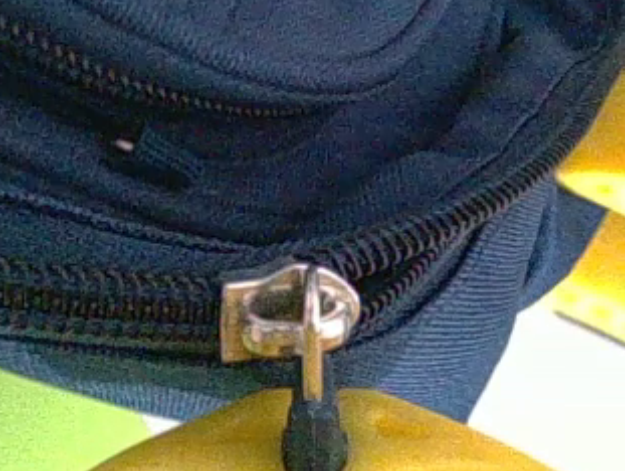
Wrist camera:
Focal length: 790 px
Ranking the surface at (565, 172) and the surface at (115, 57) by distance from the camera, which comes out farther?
surface at (565, 172)
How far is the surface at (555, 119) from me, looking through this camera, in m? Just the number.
0.159
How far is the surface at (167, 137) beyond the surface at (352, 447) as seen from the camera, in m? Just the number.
0.056
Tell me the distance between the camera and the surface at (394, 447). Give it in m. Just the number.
0.079
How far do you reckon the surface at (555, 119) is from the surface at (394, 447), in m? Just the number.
0.101
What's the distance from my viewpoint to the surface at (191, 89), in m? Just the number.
0.130
